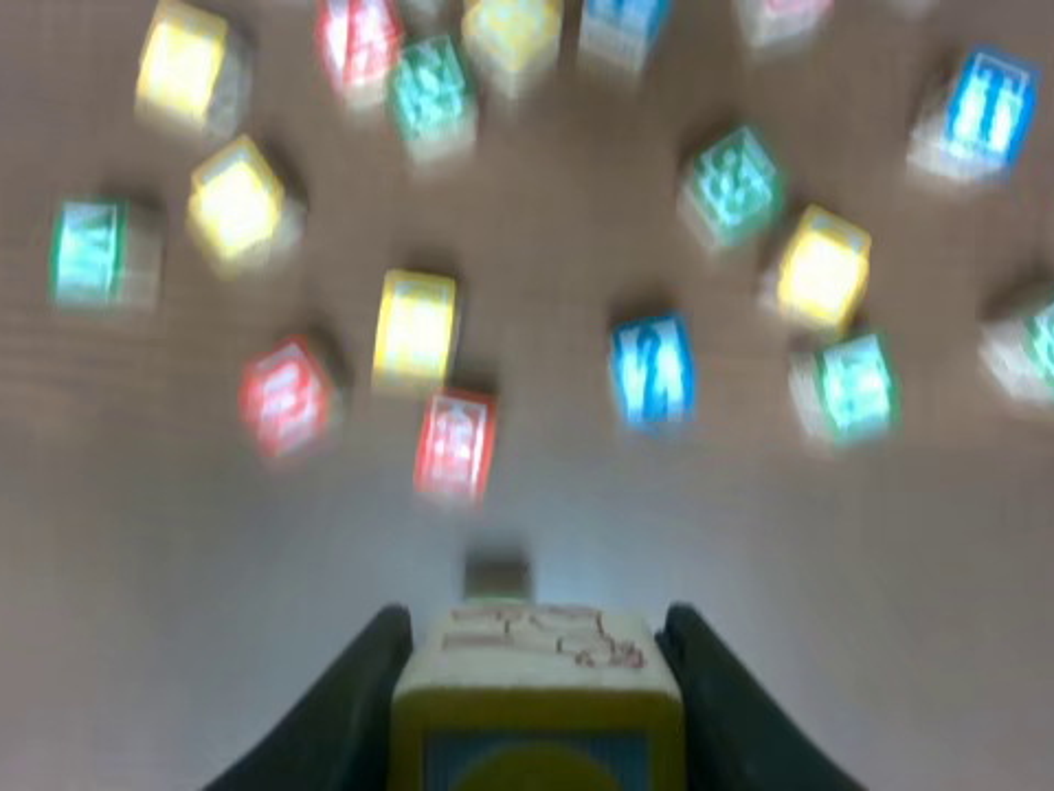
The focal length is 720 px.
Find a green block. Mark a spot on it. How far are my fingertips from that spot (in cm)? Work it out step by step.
Where the fingertips would meet: at (515, 649), depth ~ 9.5 cm
Green block: at (734, 179), depth ~ 28.3 cm
Ahead = object depth - fingertip depth = 28.3 - 9.5 = 18.8 cm
Right of the fingertips ~ 8.5 cm
Down from the fingertips ~ -12.0 cm
Straight-line distance = sqrt(ahead**2 + right**2 + down**2) = sqrt(18.8**2 + 8.5**2 + (-12.0)**2) = 23.9 cm
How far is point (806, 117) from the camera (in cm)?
31.1
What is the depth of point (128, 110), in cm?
31.8
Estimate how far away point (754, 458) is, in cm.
31.8
